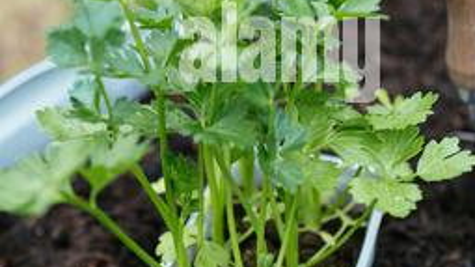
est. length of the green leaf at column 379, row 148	0.043 m
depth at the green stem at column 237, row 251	0.774 m
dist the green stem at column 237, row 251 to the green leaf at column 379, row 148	0.091 m
